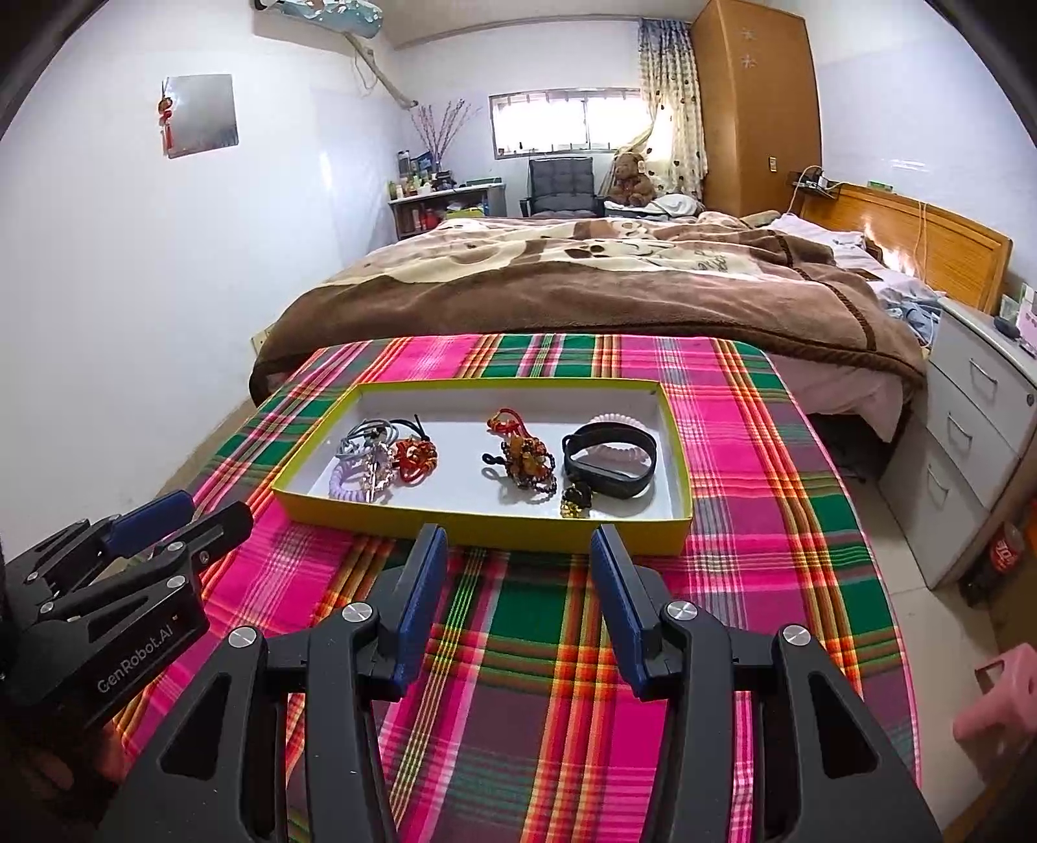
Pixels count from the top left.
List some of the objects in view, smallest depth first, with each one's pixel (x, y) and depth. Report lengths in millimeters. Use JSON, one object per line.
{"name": "black wristband", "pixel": [609, 482], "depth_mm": 250}
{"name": "yellow shallow box", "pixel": [476, 503], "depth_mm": 267}
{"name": "purple hair tie", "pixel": [337, 490], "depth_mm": 278}
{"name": "red beaded bracelet", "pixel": [414, 459], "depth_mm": 300}
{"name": "brown blanket", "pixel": [769, 290], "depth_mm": 743}
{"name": "brown teddy bear", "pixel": [632, 187], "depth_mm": 2260}
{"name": "black office chair", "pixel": [560, 187], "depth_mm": 2399}

